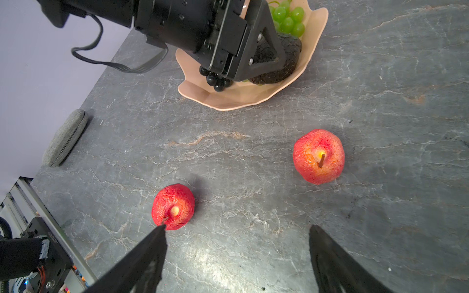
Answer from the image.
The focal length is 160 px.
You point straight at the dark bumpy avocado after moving 0.075 meters right and 0.099 meters up.
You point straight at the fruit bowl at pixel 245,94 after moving 0.019 meters right and 0.026 meters up.
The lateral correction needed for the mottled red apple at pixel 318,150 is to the right.
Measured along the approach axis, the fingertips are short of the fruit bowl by 0.230 meters.
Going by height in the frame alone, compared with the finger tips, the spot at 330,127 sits higher.
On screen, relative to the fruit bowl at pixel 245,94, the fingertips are lower.
